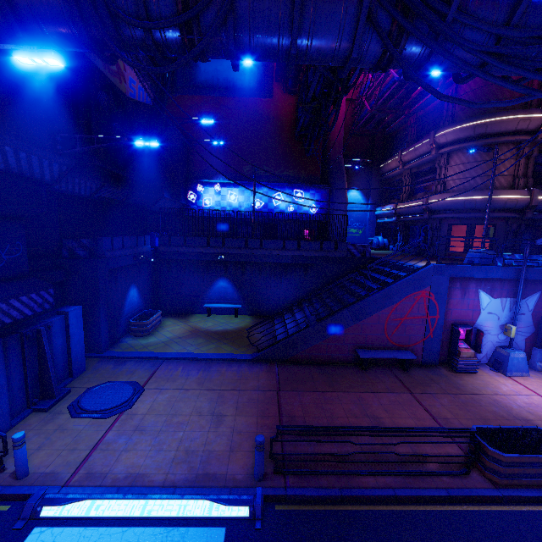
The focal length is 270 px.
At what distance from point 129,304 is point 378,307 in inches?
502

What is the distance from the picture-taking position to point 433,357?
12.4m

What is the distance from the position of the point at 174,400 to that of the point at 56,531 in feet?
13.5

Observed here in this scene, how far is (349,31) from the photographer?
21.3 feet

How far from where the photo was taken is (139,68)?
595 cm

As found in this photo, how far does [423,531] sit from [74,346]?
11.8 m

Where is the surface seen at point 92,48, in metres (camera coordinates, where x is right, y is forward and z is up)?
(-4.46, 6.78, 5.56)

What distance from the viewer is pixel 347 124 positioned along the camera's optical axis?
2928cm

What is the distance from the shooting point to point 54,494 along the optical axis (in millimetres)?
5887

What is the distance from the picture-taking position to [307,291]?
18.5m

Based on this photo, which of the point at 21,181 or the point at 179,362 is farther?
the point at 179,362

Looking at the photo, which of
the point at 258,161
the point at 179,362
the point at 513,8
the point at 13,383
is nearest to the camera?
the point at 513,8

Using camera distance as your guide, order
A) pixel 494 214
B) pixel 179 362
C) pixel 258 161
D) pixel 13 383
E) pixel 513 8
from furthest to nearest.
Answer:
pixel 258 161 > pixel 494 214 > pixel 179 362 > pixel 13 383 > pixel 513 8

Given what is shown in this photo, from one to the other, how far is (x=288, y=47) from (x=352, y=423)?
10.7 m

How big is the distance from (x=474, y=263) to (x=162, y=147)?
61.7 feet

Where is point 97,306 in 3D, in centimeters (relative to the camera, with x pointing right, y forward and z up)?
(-759, 1188, -158)

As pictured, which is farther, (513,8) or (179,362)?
(179,362)

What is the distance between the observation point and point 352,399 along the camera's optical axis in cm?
969

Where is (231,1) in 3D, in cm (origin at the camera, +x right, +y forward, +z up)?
(-85, 584, 581)

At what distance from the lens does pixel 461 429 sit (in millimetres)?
6547

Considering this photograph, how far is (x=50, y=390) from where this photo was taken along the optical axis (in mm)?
8859

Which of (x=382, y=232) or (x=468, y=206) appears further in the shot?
(x=382, y=232)

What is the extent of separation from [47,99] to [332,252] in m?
15.3
